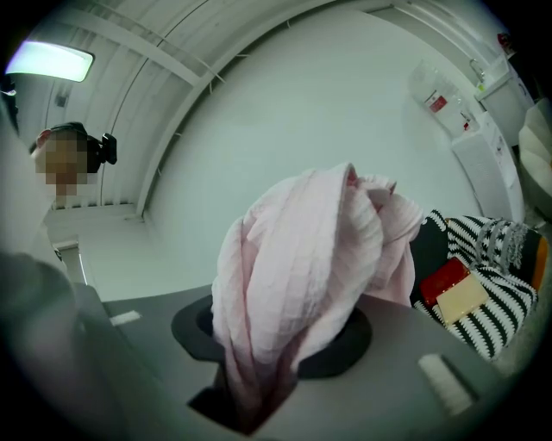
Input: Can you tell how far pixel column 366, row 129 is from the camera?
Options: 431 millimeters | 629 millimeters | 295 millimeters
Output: 629 millimeters
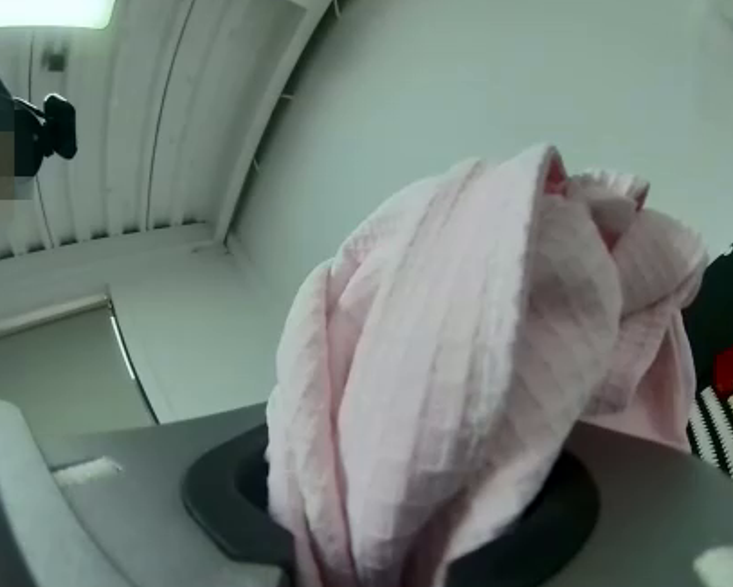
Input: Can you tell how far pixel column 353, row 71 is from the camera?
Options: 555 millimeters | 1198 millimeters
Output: 1198 millimeters
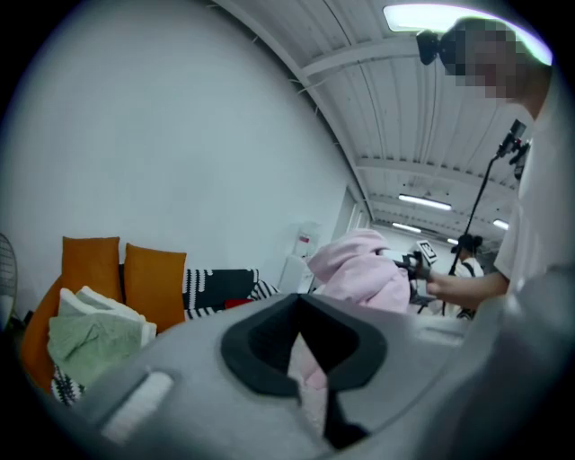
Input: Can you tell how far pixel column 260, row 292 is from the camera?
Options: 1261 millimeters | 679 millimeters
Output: 1261 millimeters
